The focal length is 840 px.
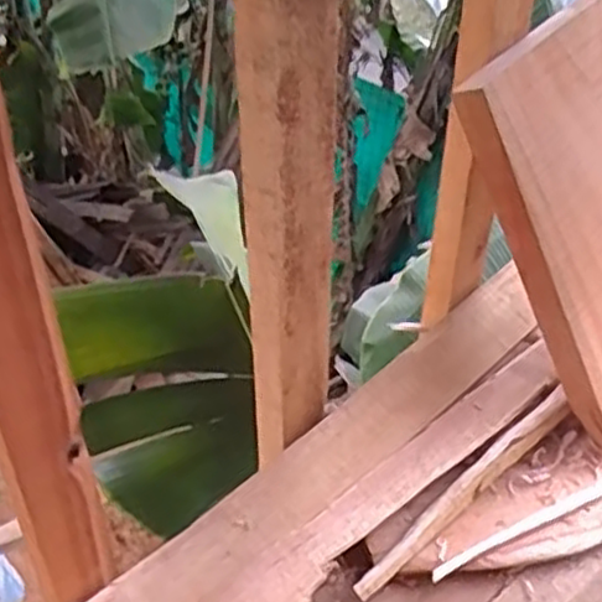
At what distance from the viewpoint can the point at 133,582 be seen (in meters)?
0.564

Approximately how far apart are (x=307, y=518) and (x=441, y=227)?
0.273 metres

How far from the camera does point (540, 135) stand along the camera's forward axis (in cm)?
60.4

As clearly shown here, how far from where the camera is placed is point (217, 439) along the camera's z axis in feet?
3.794

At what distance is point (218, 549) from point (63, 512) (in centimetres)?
11.4

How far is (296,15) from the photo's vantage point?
47.0 cm

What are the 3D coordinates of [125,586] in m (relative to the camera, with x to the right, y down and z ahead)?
(-0.118, 0.192, 0.563)

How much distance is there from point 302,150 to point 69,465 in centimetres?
24.1

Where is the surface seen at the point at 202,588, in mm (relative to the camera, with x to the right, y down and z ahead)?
(-65, 192, 556)

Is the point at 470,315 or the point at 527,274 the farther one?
the point at 470,315

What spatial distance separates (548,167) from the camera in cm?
61.1

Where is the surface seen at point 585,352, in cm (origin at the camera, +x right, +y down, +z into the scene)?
(22.0, 4.0, 64.0)

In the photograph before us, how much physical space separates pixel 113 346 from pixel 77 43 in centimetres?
184.6

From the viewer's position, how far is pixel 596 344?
0.651 meters

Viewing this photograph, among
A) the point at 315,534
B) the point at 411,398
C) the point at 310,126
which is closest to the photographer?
the point at 310,126

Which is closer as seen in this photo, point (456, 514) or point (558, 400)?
point (456, 514)

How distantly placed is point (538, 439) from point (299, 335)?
0.224m

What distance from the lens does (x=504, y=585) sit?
0.617 meters

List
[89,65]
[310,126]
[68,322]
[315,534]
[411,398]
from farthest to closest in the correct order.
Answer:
[89,65]
[68,322]
[411,398]
[315,534]
[310,126]

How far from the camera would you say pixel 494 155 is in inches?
23.30

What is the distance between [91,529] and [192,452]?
61.3 cm

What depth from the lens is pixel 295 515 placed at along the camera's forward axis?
59.8 centimetres

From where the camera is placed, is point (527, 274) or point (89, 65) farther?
point (89, 65)
